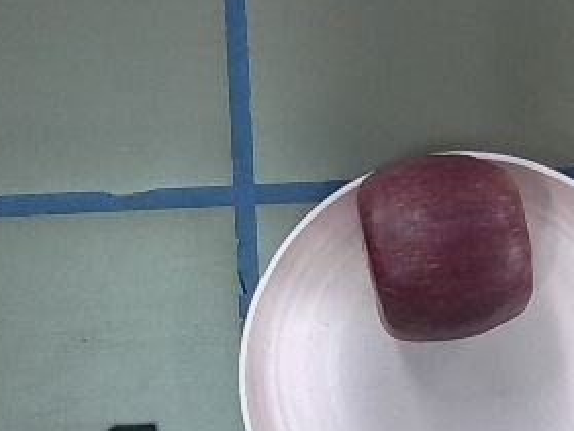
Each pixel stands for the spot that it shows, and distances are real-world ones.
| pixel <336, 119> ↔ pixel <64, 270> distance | 145 millimetres. |
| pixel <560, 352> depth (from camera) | 434 millimetres. |
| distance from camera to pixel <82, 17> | 448 millimetres. |
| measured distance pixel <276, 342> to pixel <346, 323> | 33 millimetres. |
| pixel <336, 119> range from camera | 440 millimetres. |
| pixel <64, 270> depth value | 458 millimetres. |
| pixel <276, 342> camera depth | 434 millimetres. |
